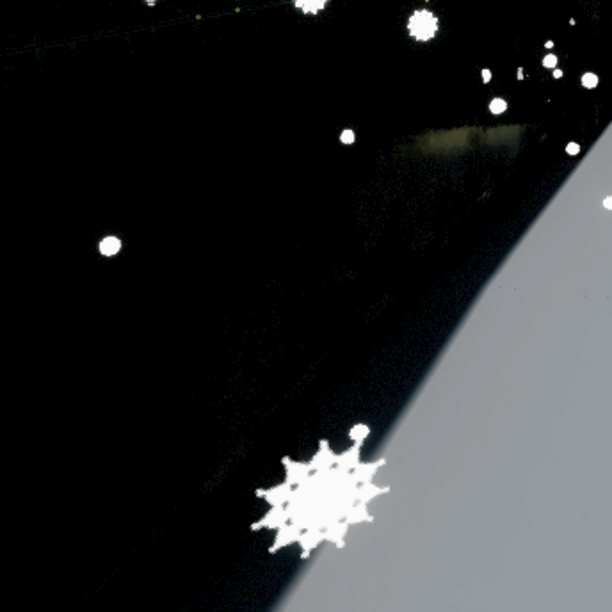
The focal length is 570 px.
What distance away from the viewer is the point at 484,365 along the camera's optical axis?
5.85 meters

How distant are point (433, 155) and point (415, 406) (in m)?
2.55

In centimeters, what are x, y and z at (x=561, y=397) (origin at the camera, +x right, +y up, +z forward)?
(238, -83, 519)

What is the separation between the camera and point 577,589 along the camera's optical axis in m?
3.90

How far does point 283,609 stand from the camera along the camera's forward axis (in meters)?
4.54

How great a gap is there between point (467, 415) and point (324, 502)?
5.29 m

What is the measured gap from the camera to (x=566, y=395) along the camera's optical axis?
518cm

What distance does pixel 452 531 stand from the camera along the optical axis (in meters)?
4.54

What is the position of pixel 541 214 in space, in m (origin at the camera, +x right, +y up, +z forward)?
(3.75, 1.44, 8.47)

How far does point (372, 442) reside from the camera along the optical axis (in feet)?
18.2

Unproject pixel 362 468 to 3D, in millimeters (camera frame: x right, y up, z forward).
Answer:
(41, -106, 405)

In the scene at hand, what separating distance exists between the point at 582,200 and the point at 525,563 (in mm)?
6329

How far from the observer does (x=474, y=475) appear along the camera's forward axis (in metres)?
4.86

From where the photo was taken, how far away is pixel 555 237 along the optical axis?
7.66 m

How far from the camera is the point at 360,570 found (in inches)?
180
